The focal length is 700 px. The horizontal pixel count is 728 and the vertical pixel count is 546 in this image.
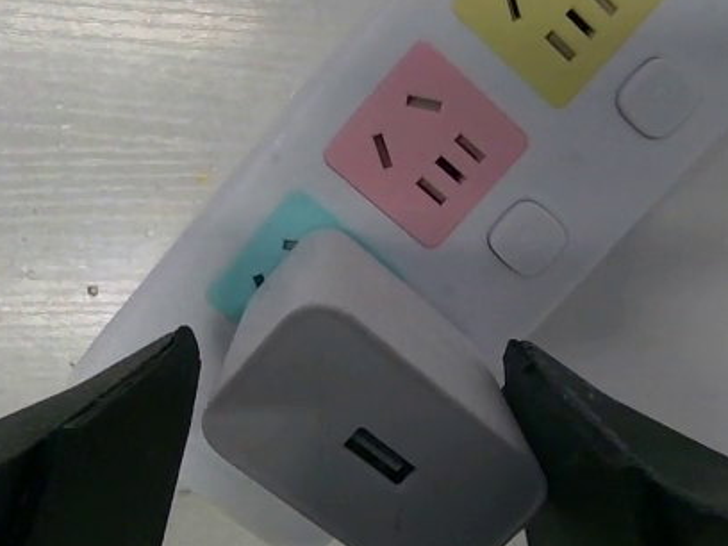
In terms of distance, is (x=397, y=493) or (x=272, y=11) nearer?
(x=397, y=493)

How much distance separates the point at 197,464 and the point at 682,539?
138 mm

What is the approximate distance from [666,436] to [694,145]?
0.11 m

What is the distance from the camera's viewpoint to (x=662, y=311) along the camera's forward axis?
0.644ft

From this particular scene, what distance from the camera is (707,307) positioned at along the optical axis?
19.7 cm

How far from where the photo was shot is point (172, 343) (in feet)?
0.45

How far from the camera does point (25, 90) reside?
17.5 cm

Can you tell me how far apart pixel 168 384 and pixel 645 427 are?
8.2cm

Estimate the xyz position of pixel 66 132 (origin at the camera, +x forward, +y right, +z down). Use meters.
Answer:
(0.178, -0.076, -0.036)

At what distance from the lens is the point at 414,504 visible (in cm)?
11.1

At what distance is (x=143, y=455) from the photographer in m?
0.12

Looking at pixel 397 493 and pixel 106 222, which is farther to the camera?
pixel 106 222

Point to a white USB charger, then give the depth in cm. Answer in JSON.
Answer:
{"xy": [370, 436], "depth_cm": 10.8}

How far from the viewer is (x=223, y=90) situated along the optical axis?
0.579ft

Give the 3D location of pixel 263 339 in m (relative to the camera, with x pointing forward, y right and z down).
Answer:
(0.106, -0.015, 0.010)

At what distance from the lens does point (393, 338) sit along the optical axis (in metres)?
0.11

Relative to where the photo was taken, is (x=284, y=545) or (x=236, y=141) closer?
(x=236, y=141)

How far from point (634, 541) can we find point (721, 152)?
14.3 cm
